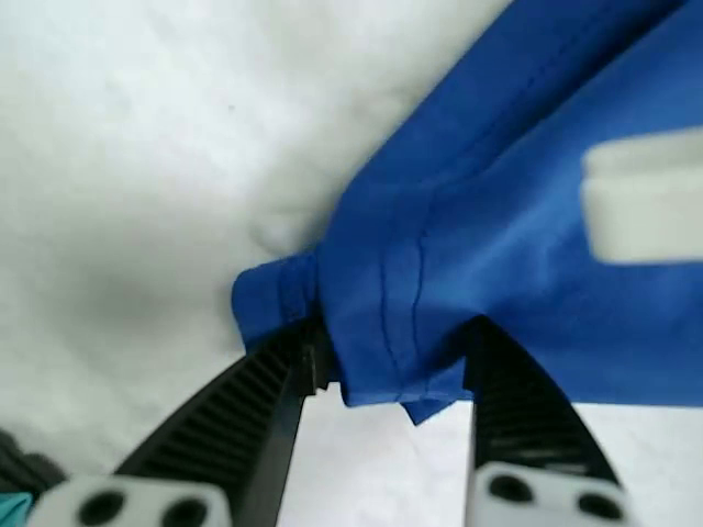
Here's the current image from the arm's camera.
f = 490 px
> Would the surface at (x=28, y=277) be more than 30 centimetres from the camera in this shot?
(a) Yes
(b) No
(b) No
> how far away is the surface at (x=28, y=277) from the surface at (x=336, y=113)
(a) 5.3 centimetres
(b) 8.9 centimetres
(b) 8.9 centimetres
> Range to the surface at (x=347, y=371)?
(a) 25.7 centimetres
(b) 12.3 centimetres
(b) 12.3 centimetres
> How far back from the lens is the surface at (x=336, y=113)?
(a) 10.9 centimetres
(b) 16.8 centimetres
(c) 7.1 centimetres
(a) 10.9 centimetres
